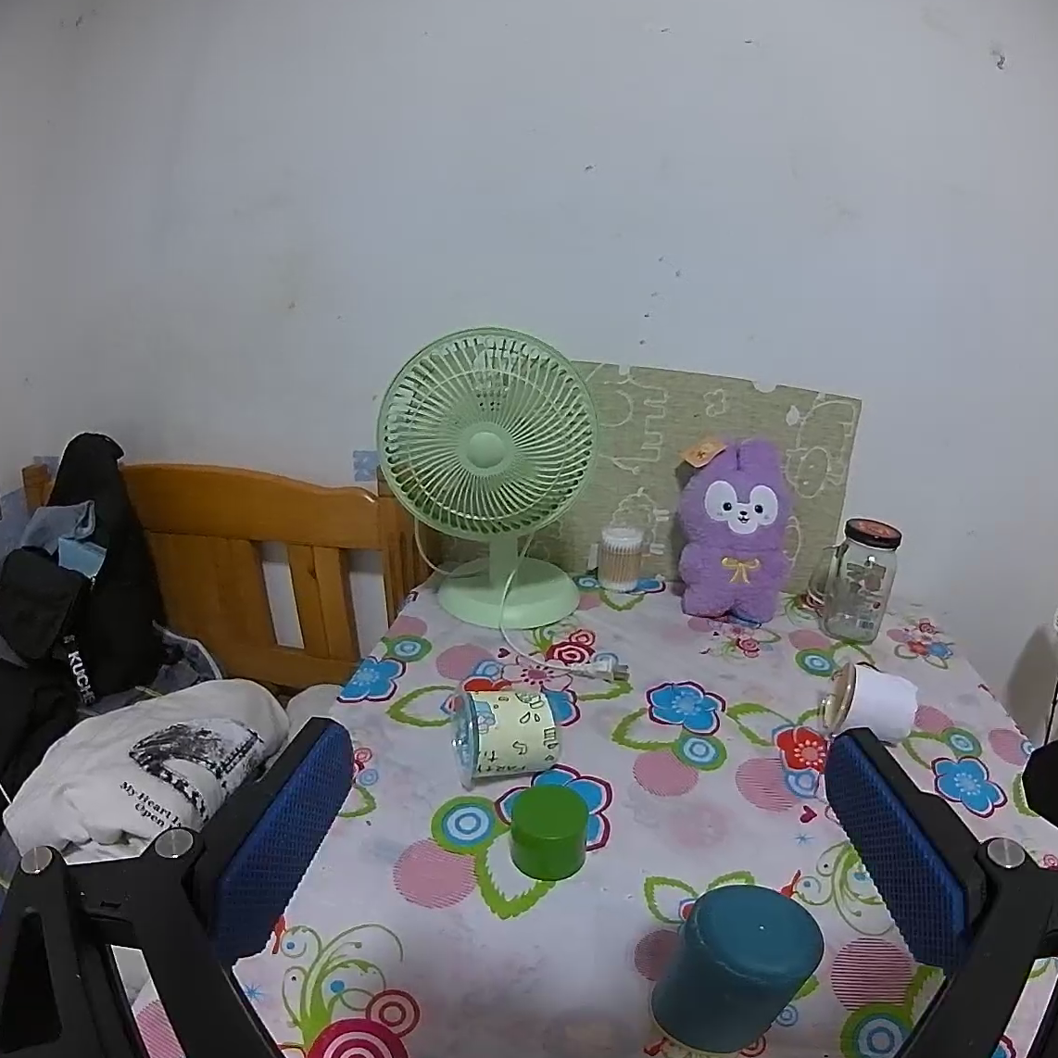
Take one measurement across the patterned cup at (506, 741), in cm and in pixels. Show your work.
True size ≈ 6.8 cm
Opposite edges: (501, 688), (511, 778)
Apparent size = √((511 - 501)² + (778 - 688)²) = 91 px
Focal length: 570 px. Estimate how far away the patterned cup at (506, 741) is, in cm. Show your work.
Distance from the camera = focal length · true size / apparent size = 570 · 6.8 / 91 = 42.6 cm
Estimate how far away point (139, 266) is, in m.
0.637
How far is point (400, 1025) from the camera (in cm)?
22.0
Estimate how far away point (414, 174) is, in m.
0.600
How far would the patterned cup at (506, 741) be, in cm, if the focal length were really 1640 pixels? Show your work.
Distance from the camera = focal length · true size / apparent size = 1640 · 6.8 / 91 = 122.5 cm
